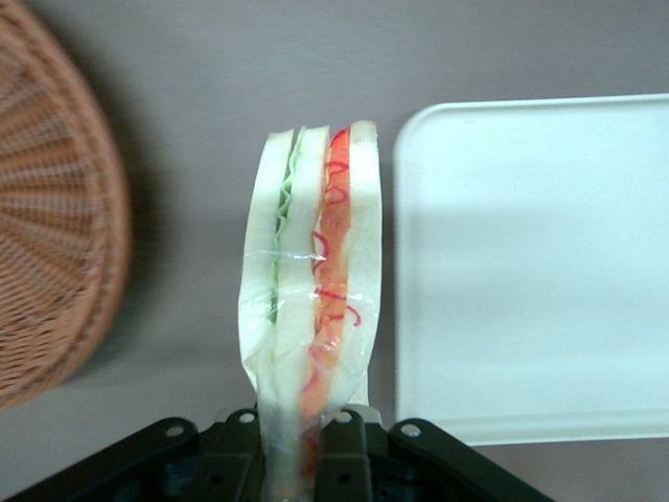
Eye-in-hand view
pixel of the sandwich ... (314,283)
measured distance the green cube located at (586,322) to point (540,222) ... no green cube visible
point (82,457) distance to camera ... 346mm
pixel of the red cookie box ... not in frame
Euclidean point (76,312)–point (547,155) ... 344mm
